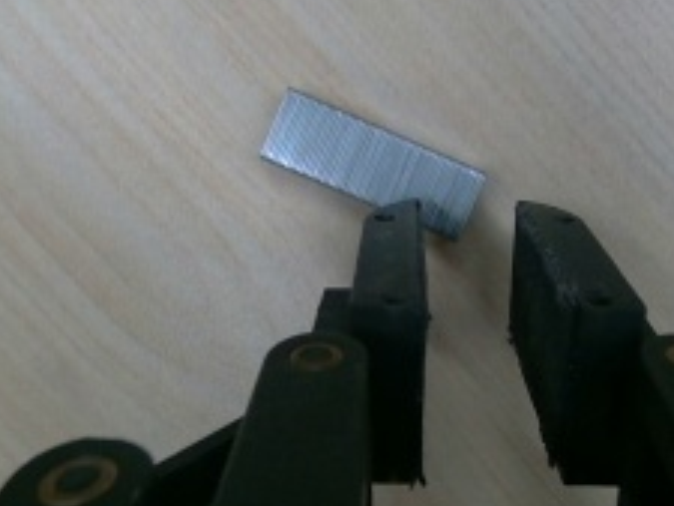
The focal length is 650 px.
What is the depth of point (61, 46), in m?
0.113
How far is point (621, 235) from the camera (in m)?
0.117
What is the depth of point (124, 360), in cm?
12.0
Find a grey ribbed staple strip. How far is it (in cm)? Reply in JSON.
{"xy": [331, 148], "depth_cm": 10.9}
